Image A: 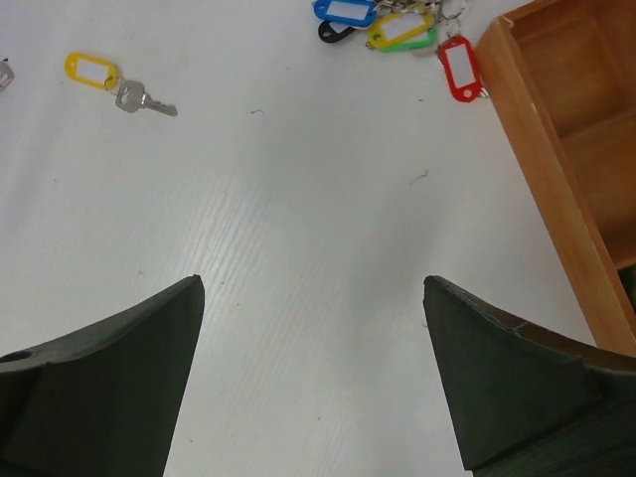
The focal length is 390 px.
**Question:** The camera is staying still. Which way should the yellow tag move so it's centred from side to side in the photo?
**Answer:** right

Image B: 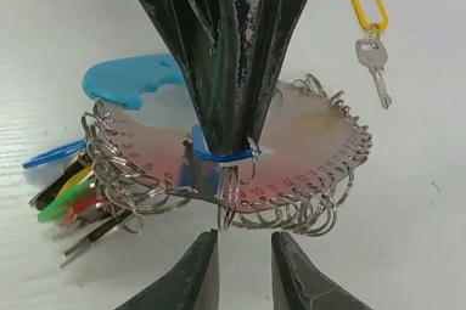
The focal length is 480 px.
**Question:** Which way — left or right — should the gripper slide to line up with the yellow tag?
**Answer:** right

